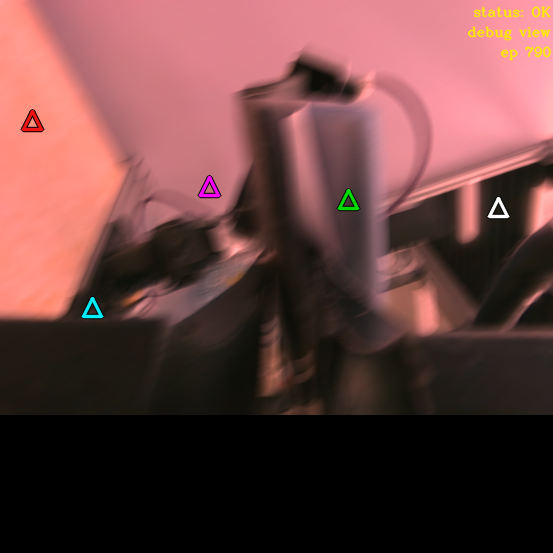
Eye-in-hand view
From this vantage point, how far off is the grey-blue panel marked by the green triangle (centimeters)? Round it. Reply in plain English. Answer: Measured from the camera, the grey-blue panel marked by the green triangle is 13 centimetres away.
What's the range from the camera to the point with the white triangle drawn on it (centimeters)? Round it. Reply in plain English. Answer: From the viewpoint of this photo, the point with the white triangle drawn on it is 346 centimetres away.
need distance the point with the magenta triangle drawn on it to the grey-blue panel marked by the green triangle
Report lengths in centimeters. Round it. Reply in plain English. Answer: The Euclidean distance from the point with the magenta triangle drawn on it to the grey-blue panel marked by the green triangle measures 71 centimetres.
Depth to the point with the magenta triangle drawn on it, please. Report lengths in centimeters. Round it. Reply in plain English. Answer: The point with the magenta triangle drawn on it appears at a camera distance of 82 centimetres.
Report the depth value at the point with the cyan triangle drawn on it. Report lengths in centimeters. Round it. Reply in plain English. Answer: The distance from the camera to the point with the cyan triangle drawn on it is 45 centimetres.
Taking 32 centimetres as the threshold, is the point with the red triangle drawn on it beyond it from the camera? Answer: yes
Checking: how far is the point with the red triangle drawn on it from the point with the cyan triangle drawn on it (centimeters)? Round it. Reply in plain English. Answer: distance from the point with the red triangle drawn on it to the point with the cyan triangle drawn on it is roughly 24 centimetres
